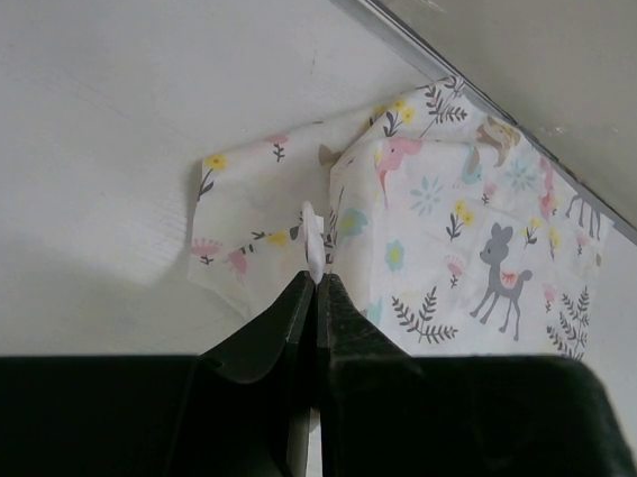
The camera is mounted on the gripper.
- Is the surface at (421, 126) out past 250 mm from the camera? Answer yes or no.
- yes
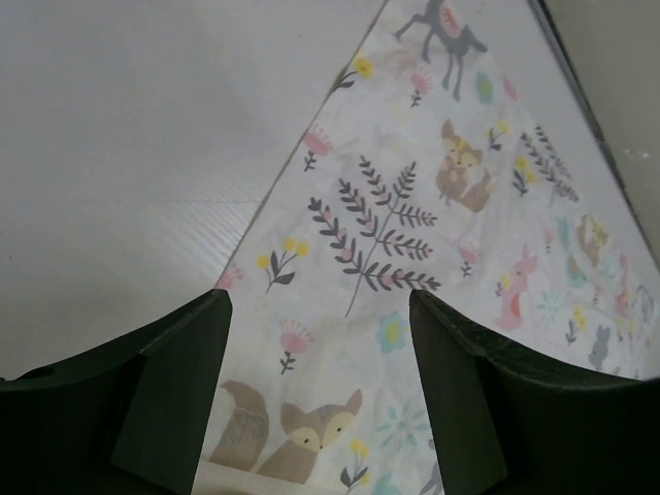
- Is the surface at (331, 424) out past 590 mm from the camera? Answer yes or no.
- no
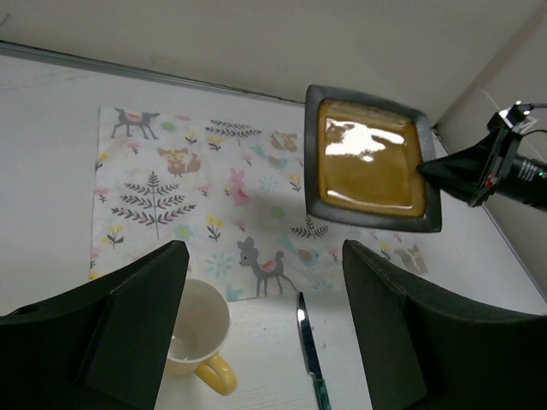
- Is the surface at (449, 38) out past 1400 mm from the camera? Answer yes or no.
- no
